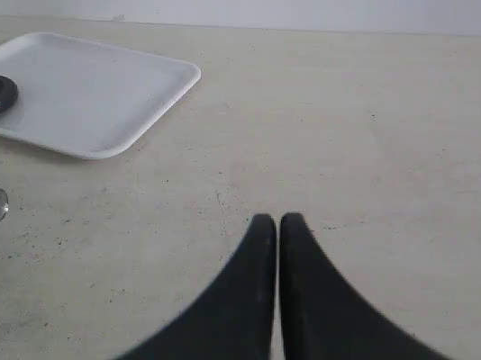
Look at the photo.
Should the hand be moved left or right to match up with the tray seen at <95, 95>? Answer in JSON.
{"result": "left"}
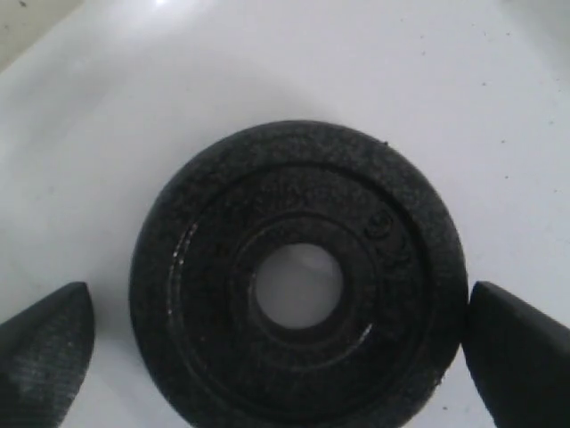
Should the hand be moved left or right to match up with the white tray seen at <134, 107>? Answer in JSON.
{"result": "left"}
